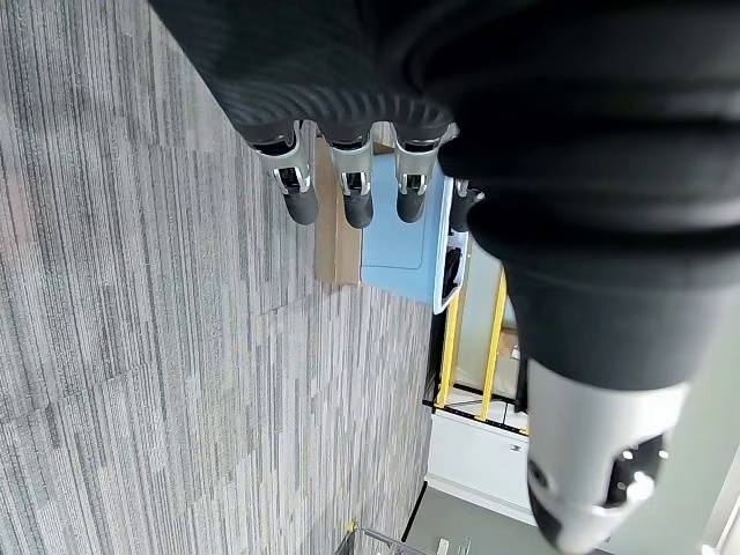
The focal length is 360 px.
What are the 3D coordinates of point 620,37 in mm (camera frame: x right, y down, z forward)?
(28, -30, 42)

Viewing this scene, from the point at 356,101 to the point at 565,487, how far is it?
9.2cm

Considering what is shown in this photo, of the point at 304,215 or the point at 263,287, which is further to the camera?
the point at 263,287

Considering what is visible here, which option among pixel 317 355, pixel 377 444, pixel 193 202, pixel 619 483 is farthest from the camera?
pixel 377 444

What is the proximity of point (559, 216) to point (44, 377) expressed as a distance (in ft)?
2.513

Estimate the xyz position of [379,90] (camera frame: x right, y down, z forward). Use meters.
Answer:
(0.000, -0.045, 0.078)

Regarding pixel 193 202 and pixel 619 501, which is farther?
pixel 193 202

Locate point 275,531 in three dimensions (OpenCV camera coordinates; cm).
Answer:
(-34.2, 78.1, 121.7)

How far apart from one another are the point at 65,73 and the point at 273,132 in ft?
2.070

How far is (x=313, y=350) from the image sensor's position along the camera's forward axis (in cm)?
123.1

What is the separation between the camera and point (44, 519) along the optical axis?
0.599 metres

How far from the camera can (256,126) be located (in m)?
0.101

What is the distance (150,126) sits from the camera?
2.047 ft

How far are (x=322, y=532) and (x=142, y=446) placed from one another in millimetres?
1123

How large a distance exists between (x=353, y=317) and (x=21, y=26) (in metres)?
1.142

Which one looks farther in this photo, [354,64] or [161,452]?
[161,452]

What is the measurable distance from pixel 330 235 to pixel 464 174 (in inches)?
41.42

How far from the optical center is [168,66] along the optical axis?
625 mm

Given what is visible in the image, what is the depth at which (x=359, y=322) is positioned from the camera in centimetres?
149.9

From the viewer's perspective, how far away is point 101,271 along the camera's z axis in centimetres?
60.6

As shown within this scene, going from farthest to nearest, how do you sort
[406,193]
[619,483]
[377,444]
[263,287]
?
[377,444]
[263,287]
[406,193]
[619,483]

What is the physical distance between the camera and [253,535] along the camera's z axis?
1.111 m

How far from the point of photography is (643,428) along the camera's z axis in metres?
0.060
